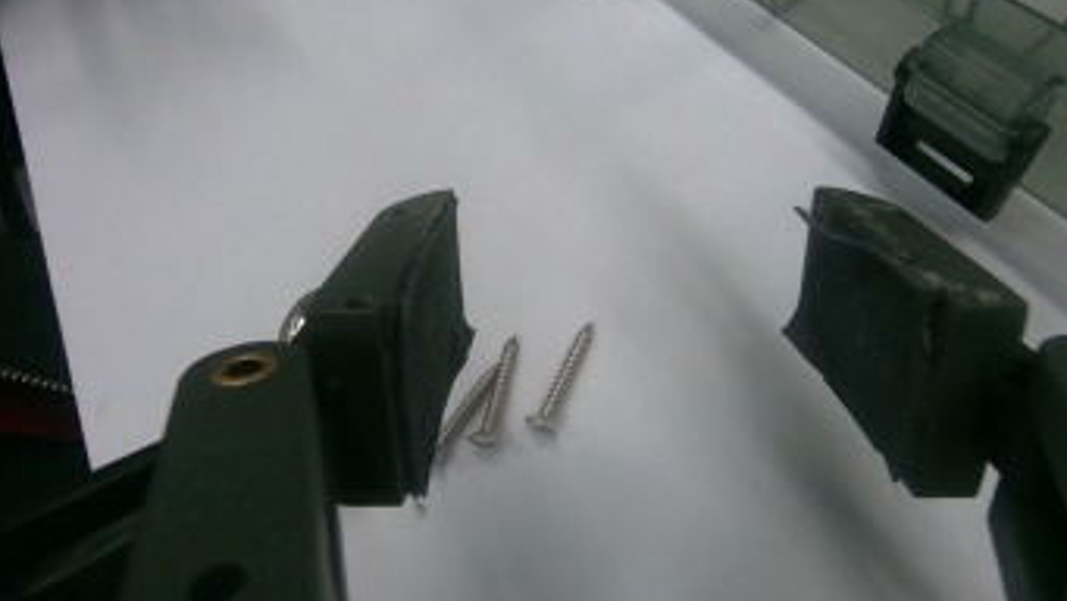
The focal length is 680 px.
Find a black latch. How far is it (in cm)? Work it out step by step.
Position in the image: (965, 129)
Edges: (897, 74), (1034, 156)
Span in pixels = √((1034 - 897)² + (156 - 74)²) = 160 px
True span ≈ 2.6 cm
Depth = focal length · true span / span in pixels = 680 · 2.6 / 160 = 11.1 cm
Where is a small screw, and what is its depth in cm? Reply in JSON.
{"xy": [542, 421], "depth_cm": 13.4}
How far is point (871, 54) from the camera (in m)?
0.139
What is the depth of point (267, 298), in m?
0.171
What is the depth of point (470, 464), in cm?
13.7
